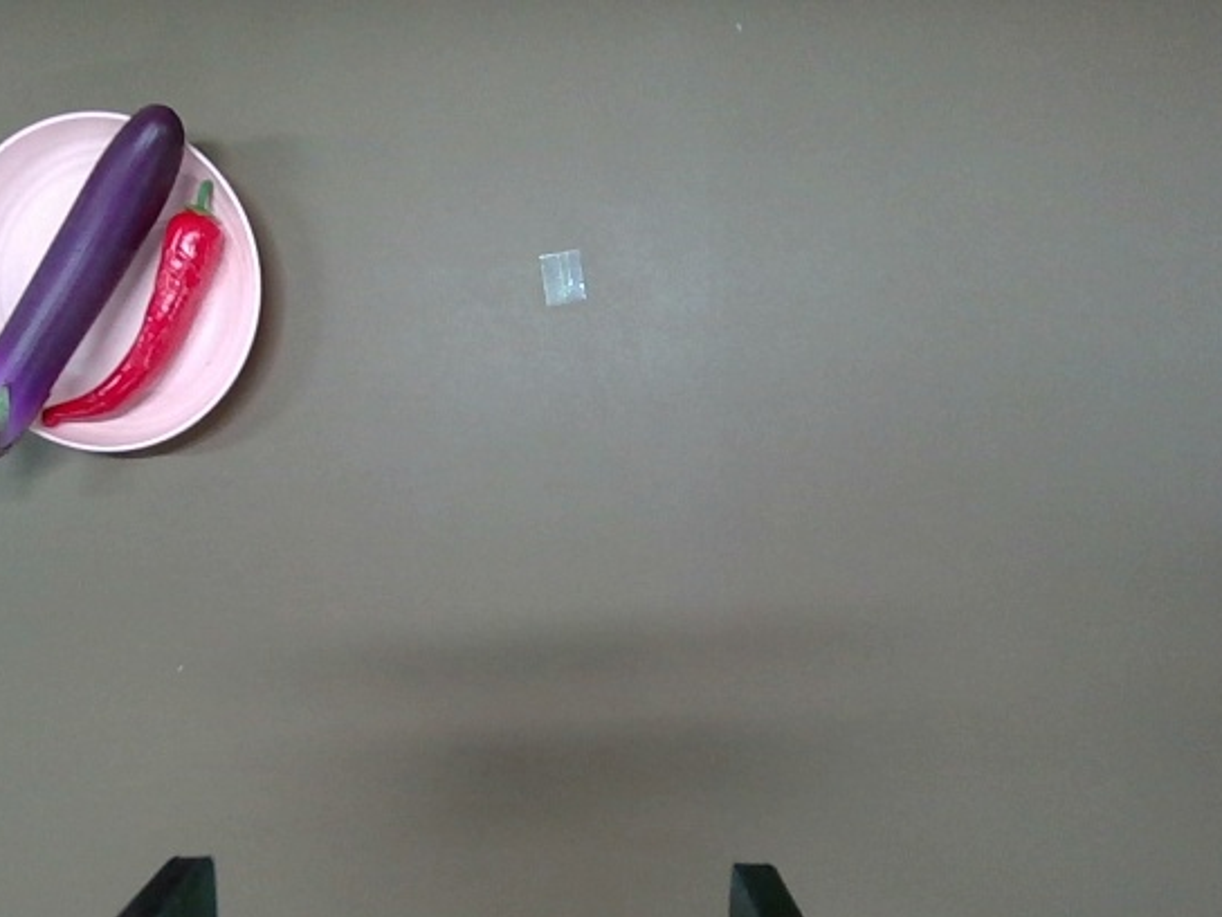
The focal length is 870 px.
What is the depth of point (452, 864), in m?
0.57
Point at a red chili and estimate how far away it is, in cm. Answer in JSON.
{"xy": [194, 241], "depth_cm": 51.1}
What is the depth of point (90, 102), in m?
0.53
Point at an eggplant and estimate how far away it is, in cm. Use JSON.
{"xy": [129, 185], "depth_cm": 47.8}
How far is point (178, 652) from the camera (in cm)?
56.9
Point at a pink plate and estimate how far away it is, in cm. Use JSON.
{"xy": [14, 203], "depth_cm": 52.9}
